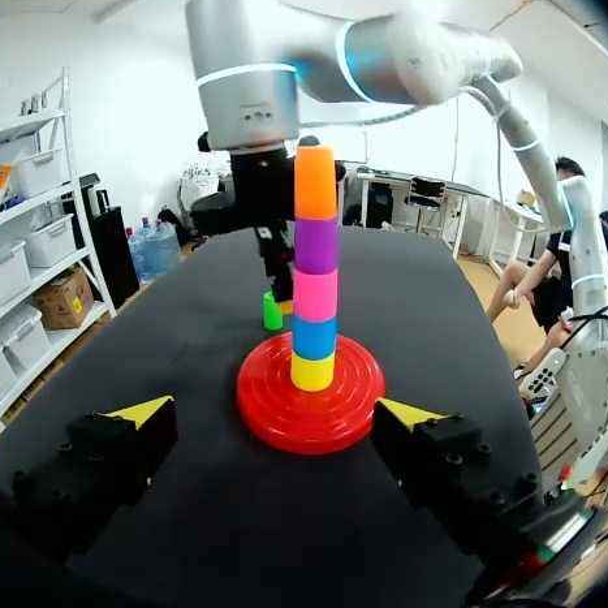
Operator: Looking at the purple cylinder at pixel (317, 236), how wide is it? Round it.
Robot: Looks like 3 centimeters.
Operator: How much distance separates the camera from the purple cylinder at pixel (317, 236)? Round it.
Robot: Depth: 20 centimeters.
